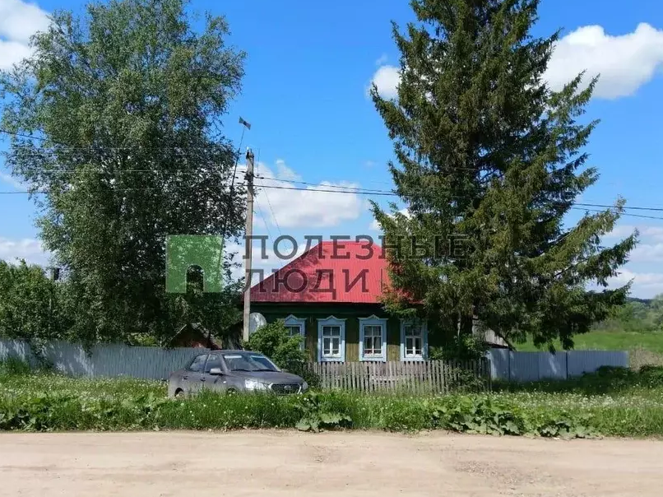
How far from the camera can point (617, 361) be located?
1275 inches

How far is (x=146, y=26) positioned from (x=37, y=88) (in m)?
4.98

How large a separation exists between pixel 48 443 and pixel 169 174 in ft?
50.6

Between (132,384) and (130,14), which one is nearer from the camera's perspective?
(132,384)

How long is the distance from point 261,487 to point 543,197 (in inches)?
661

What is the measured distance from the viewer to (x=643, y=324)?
2914 inches

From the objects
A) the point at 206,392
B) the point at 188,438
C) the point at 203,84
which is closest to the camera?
the point at 188,438

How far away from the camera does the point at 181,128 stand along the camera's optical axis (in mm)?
24469

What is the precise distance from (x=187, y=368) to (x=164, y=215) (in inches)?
380

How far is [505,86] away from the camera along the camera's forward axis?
65.2 ft

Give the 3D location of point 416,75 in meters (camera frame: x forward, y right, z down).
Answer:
(21.72, 2.96, -6.01)

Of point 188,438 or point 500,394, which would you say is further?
point 500,394

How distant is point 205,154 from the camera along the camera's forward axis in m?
24.7

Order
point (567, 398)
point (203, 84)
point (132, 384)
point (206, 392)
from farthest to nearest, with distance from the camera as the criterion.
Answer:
point (203, 84), point (132, 384), point (567, 398), point (206, 392)

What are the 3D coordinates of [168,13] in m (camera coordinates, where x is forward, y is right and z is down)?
(25.15, -6.59, -9.46)

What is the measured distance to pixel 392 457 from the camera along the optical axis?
29.5 ft

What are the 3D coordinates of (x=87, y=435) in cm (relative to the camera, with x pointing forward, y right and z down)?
(1045, -421, 323)

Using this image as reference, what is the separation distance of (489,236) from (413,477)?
1244 centimetres

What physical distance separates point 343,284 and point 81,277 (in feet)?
33.3

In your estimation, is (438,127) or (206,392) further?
(438,127)

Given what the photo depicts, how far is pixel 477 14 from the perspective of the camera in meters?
21.8

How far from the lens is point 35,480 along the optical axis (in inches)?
292

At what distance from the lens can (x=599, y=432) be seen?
11.3 meters
